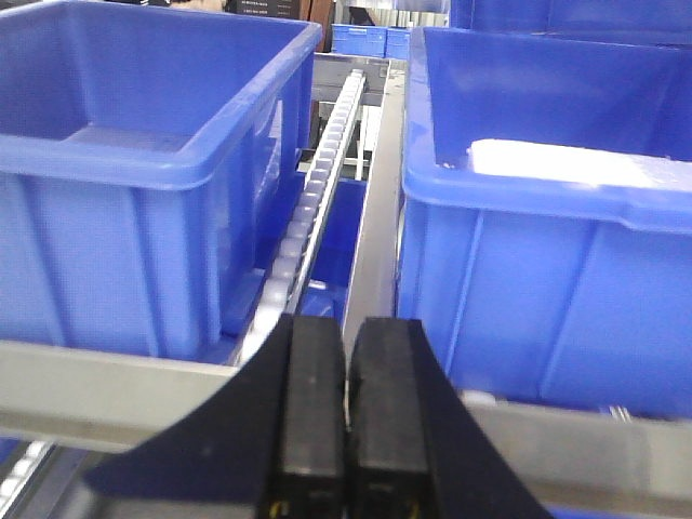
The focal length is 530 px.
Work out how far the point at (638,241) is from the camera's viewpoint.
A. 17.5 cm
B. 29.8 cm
B
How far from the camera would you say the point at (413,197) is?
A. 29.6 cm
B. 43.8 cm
A
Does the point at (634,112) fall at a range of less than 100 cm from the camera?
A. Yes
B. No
A
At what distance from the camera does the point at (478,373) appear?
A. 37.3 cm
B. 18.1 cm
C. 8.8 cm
A
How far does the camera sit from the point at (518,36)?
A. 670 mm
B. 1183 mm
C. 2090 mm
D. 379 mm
A
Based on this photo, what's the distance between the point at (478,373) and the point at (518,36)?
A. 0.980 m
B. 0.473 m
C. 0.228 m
B
